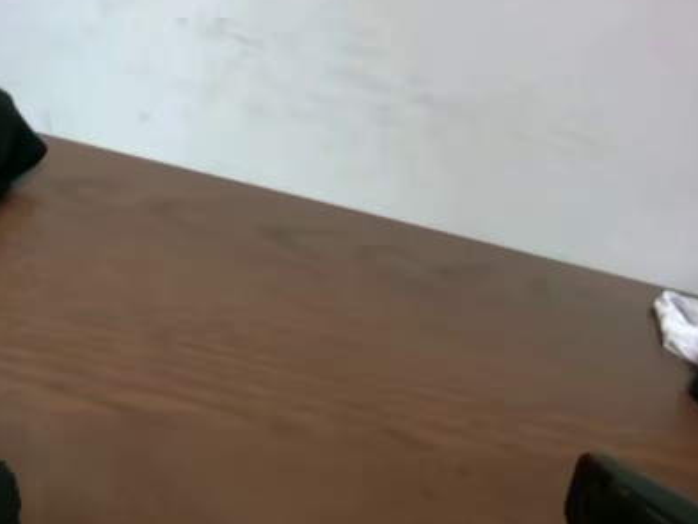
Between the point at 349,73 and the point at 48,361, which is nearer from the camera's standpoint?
the point at 48,361

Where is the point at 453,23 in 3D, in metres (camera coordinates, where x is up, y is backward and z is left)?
(0.245, -0.617, -0.106)

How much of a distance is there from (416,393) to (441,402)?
0.067ft

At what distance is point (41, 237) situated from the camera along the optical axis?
402 mm

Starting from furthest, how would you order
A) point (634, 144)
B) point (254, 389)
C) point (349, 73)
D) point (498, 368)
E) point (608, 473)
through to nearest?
point (634, 144) → point (349, 73) → point (498, 368) → point (254, 389) → point (608, 473)

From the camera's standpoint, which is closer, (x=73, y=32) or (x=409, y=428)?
(x=409, y=428)

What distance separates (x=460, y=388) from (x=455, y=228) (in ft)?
1.08

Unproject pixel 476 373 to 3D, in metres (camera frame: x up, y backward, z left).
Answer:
(-0.093, -0.489, -0.104)

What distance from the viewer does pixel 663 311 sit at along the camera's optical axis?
2.498 feet

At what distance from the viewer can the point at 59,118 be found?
0.54 m

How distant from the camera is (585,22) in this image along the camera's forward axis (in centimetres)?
66.4

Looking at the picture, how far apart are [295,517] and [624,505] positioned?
243 millimetres

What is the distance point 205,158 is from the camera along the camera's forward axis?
1.988ft

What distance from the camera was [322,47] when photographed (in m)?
0.59

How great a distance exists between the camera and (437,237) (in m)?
0.72

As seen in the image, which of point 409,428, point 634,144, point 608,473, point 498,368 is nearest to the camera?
point 608,473

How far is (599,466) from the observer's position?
0.298ft

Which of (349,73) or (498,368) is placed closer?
(498,368)

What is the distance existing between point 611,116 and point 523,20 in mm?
184

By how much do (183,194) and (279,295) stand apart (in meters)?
0.16

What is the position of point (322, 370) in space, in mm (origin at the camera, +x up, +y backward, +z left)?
(-77, -409, 20)

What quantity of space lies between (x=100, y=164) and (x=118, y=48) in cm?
10.9

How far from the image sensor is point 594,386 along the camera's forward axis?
0.56 meters
